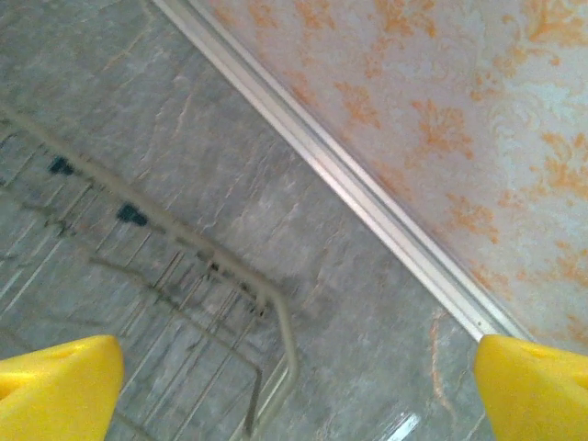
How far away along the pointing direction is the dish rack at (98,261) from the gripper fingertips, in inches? That'd be 8.3 in.
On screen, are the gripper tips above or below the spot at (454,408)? In the image, the gripper tips are above the spot at (454,408).
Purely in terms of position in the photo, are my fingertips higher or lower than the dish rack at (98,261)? The fingertips are lower in the photo.
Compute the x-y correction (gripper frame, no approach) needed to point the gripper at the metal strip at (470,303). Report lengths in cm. You'd move 16.6 cm to the right and 15.2 cm down.
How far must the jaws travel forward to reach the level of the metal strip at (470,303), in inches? Around 8.0 in to go.
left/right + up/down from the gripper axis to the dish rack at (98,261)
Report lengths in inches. The in-plane displacement from the gripper axis to the dish rack at (98,261) amounts to 7.3 in to the left and 4.3 in down.
